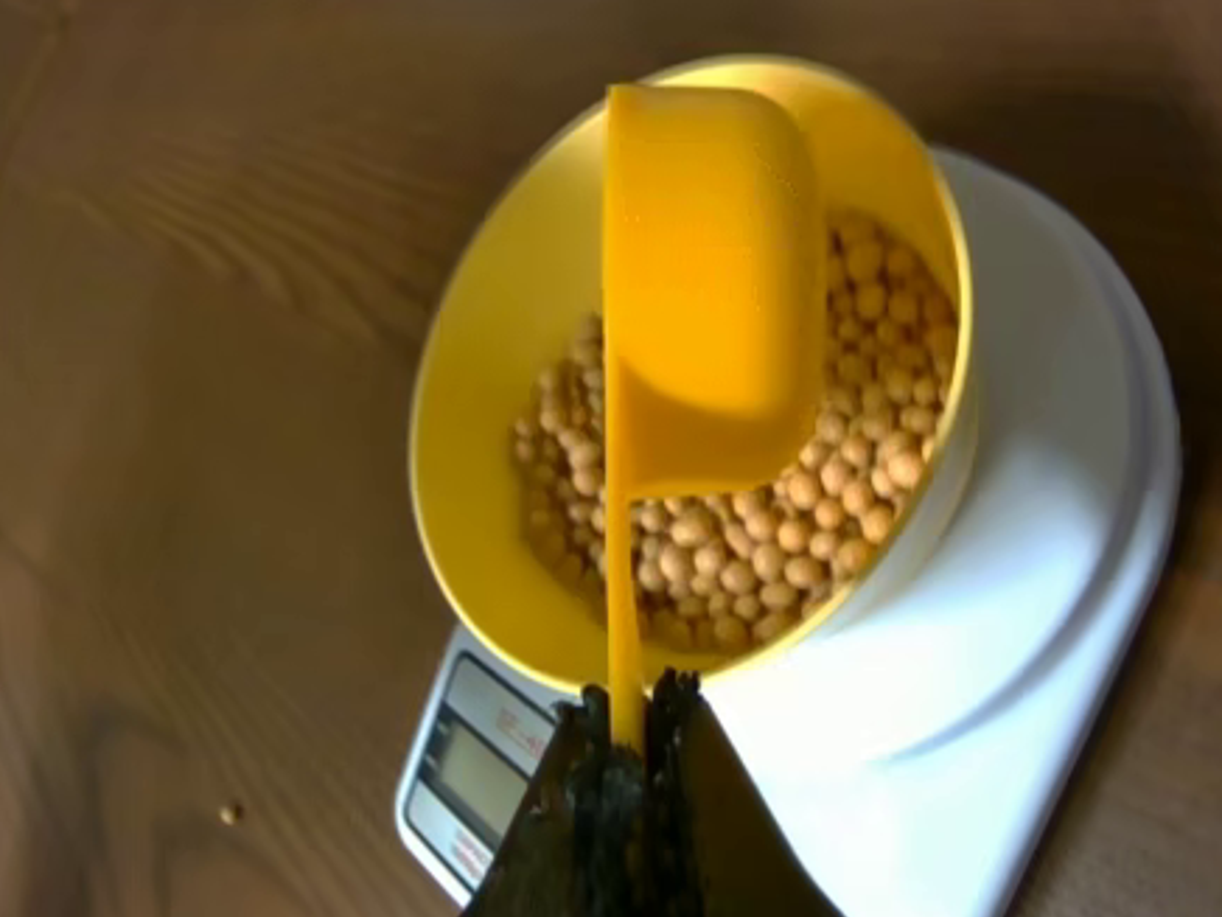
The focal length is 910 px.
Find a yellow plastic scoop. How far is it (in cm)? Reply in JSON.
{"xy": [710, 220], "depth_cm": 11.9}
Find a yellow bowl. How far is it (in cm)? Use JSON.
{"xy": [522, 290], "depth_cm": 20.4}
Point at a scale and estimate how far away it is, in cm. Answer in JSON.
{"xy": [909, 727], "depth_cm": 16.8}
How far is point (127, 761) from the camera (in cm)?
38.5
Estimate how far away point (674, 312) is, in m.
0.12
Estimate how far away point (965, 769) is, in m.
0.17
